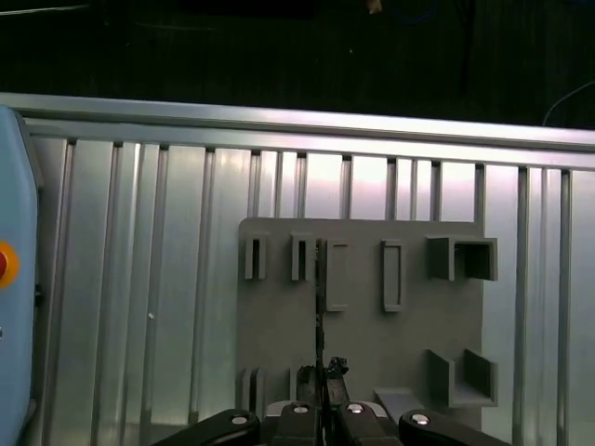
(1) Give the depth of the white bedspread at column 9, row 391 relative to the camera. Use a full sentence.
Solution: I can't tell, because I don't see any white bedspread.
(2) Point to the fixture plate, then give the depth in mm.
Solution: column 363, row 345, 307 mm
